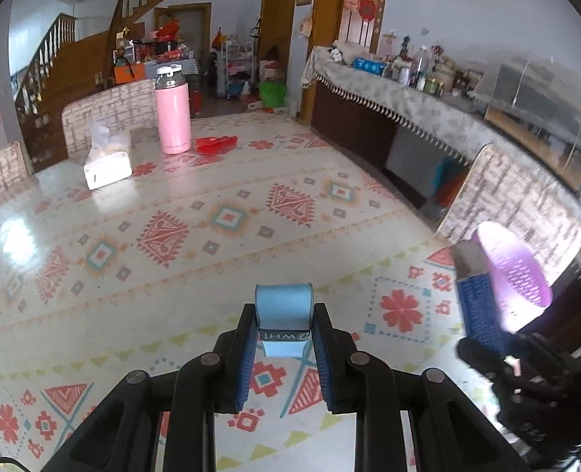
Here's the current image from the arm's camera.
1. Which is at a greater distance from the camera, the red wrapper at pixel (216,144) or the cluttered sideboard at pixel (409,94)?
The cluttered sideboard
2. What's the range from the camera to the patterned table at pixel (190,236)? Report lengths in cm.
30.0 centimetres
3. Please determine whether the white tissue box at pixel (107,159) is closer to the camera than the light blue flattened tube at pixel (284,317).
No
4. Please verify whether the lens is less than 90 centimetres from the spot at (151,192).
Yes
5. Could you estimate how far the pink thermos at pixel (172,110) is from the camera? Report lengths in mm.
392 millimetres
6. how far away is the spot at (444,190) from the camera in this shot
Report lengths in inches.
48.6 inches
